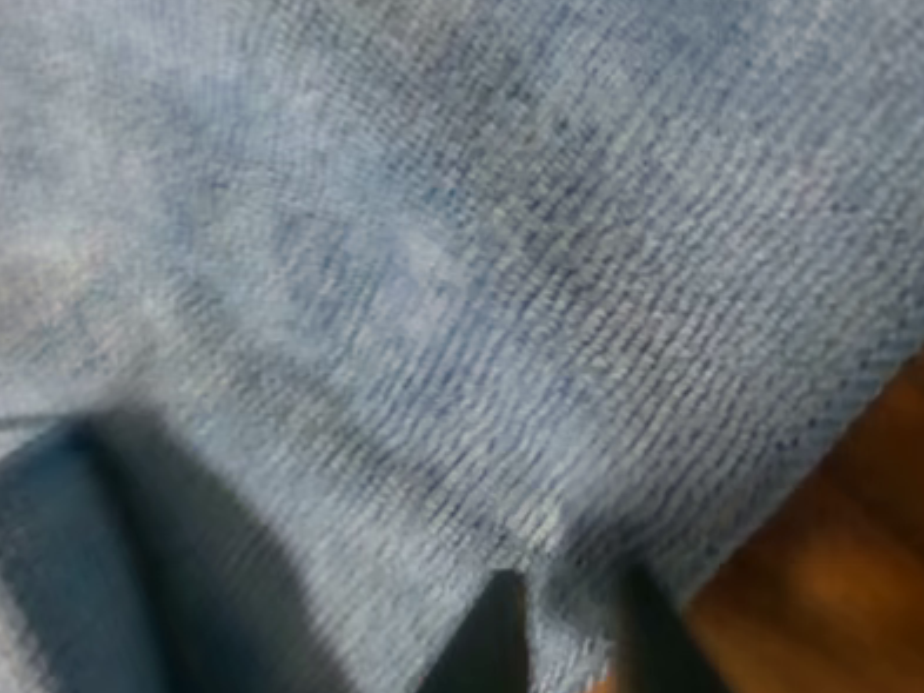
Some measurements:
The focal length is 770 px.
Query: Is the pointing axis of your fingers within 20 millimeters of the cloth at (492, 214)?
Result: No
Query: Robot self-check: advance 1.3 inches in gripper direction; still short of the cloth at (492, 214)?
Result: No
